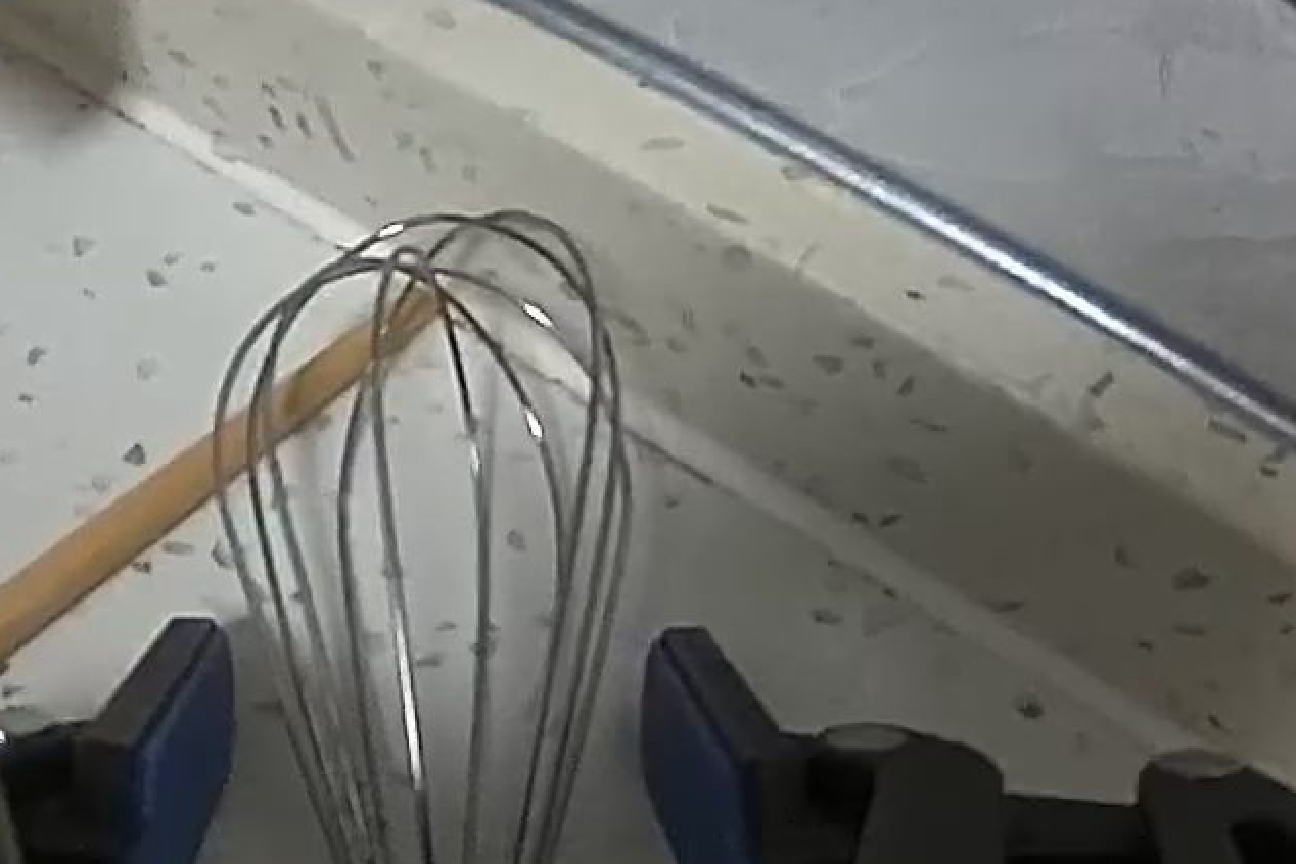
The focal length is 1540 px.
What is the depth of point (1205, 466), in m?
0.143
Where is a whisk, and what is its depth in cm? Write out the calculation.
Pixel: (473, 462)
Edge pixels: (265, 631), (612, 623)
Span in the image = sqrt((612 - 265)^2 + (631 - 623)^2) = 347 px
Actual span: about 4.0 cm
Depth = focal length * actual span / span in the image = 1540 * 4.0 / 347 = 17.8 cm
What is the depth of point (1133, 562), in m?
0.151
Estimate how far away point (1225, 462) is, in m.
0.143
